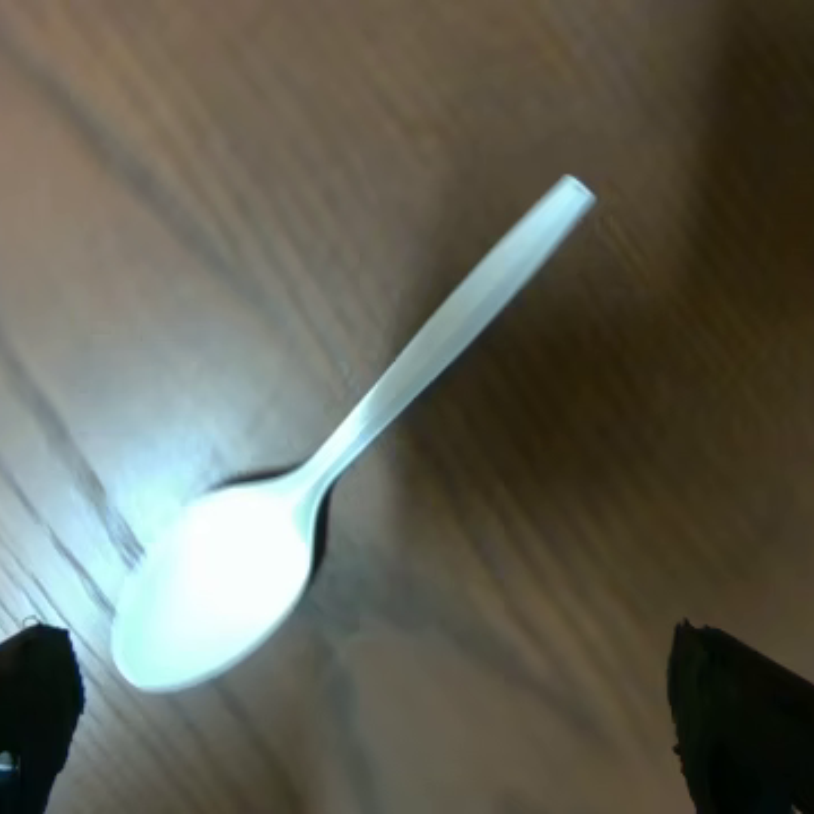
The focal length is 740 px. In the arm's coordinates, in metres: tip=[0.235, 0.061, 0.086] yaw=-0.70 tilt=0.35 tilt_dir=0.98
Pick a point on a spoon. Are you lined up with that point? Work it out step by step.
Spoon: at (215, 586)
Going straight down, the gripper lands at: (376, 497)
Offset right in the image ≈ -0.043 m
Offset up in the image ≈ -0.026 m
Image right, in the arm's axes = (cos(yaw), sin(yaw)) = (cos(-0.70), sin(-0.70)) = (0.765, -0.644)
Image up, in the arm's axes = (-sin(yaw), cos(yaw)) = (0.644, 0.765)
Move = offset right · image right + offset up · image up = -0.043 · (0.765, -0.644) + (-0.026) · (0.644, 0.765) = (-0.050, 0.008) m
Goal = tip + move = (0.235, 0.061) + (-0.050, 0.008) = (0.185, 0.069) m
Distance to move = √((-0.050)² + 0.008²) = 0.051 m
Lined up (within 0.02 m)? 0.051 ≥ 0.02, so no
